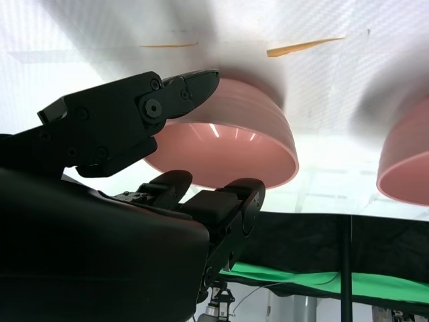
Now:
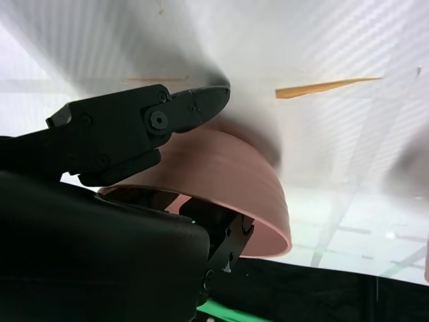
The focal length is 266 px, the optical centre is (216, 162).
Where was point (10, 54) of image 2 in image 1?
[41, 27]
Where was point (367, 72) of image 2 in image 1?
[334, 34]
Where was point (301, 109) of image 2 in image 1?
[286, 65]
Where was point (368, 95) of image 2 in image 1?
[335, 51]
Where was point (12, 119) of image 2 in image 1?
[29, 88]
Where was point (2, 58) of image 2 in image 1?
[32, 31]
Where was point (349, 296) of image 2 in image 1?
[328, 240]
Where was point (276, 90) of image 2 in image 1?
[267, 51]
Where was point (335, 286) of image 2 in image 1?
[316, 233]
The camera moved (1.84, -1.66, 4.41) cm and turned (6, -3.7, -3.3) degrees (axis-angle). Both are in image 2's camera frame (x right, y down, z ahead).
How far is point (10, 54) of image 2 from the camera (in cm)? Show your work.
In image 1: (41, 27)
Lens distortion: small
Without the rotation = (41, 27) rotated by (-6, 3.7, 3.3) degrees = (78, 56)
Parallax in x = 78 − 10 = 68 px
Pixels from centre = 78 − 216 = -138 px
Depth = (focal length × move right − pixels from centre × move ahead) / parallax = (266 × 1.84 − (-138) × 4.41) / 68 = (489.44 − (-608.58)) / 68 = 1098.02 / 68 = 16.1 cm
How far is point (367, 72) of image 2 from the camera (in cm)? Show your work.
In image 1: (334, 34)
Lens distortion: small
Without the rotation = (334, 34) rotated by (-6, 3.7, 3.3) degrees = (356, 71)
Parallax in x = 356 − 367 = -11 px
Pixels from centre = 356 − 216 = 140 px
Depth = (focal length × move right − pixels from centre × move ahead) / parallax = (266 × 1.84 − 140 × 4.41) / (-11) = (489.44 − 617.4) / (-11) = -127.96 / (-11) = 11.6 cm
